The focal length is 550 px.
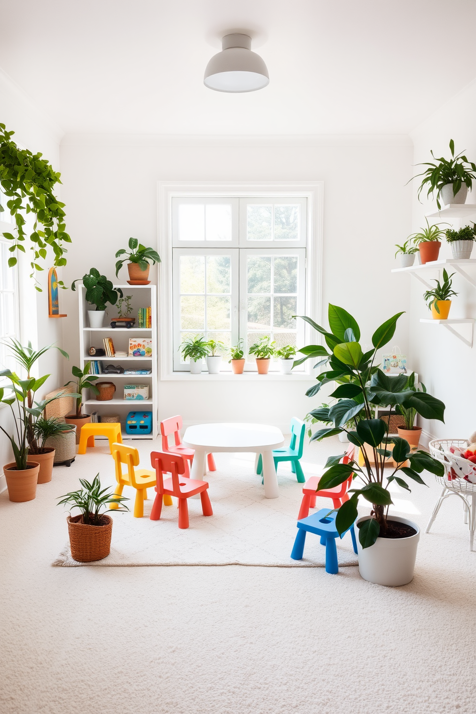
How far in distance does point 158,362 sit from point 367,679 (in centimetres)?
400

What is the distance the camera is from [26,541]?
3.14 metres

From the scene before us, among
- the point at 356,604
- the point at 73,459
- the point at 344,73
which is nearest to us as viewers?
the point at 356,604

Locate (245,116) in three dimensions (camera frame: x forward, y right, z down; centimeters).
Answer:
(473, 6, -207)

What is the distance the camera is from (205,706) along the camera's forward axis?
1.88 m

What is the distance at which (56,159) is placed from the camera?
209 inches

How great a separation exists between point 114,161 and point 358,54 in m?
2.74

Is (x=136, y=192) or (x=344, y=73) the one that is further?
(x=136, y=192)

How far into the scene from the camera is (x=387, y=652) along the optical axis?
2170 millimetres

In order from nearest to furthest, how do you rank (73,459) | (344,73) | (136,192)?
1. (344,73)
2. (73,459)
3. (136,192)

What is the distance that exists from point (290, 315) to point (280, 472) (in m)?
1.96

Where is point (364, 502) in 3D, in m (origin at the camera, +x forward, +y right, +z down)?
(3.78, 0.87, 1.00)

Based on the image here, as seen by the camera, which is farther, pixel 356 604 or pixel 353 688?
pixel 356 604

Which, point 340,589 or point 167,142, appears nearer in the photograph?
point 340,589

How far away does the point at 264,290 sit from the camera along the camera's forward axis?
18.9 ft

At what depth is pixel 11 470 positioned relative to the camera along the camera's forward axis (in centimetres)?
372

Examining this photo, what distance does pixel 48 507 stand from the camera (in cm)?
365

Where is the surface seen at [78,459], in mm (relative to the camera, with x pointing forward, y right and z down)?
(4711, -1363, 879)

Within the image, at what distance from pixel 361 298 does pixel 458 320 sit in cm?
159

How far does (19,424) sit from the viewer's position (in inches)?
169

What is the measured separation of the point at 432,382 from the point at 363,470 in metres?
1.07

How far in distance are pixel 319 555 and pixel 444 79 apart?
132 inches

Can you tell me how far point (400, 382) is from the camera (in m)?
2.56
